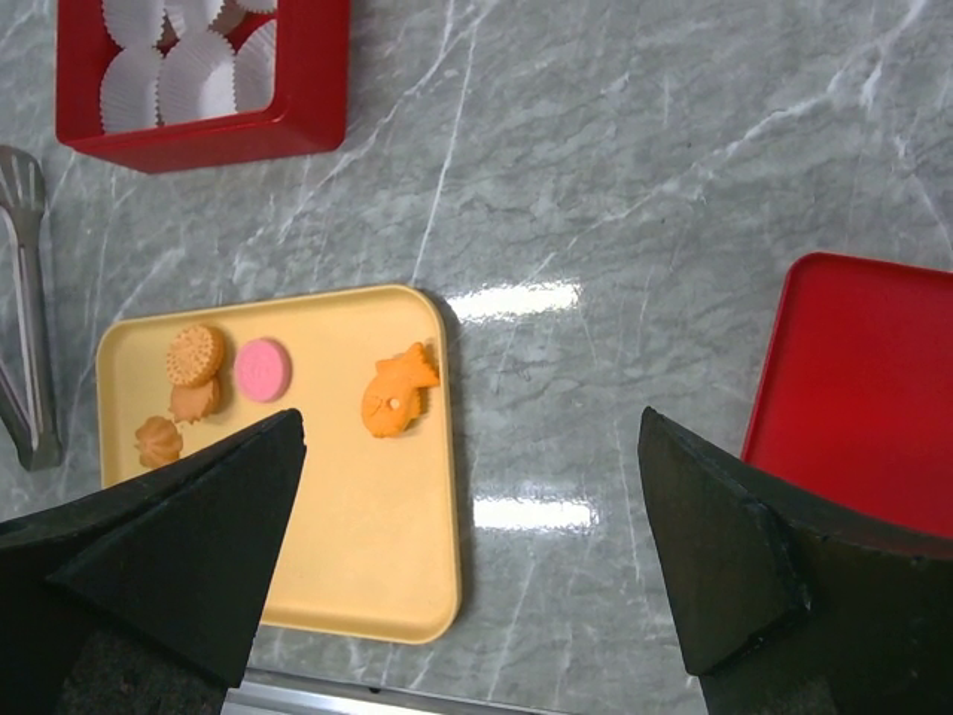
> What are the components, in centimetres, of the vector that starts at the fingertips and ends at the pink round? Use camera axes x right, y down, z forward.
(-15.0, -1.2, 25.5)
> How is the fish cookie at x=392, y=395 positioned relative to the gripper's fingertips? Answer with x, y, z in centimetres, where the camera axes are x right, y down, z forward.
(-5.2, 0.6, 20.6)
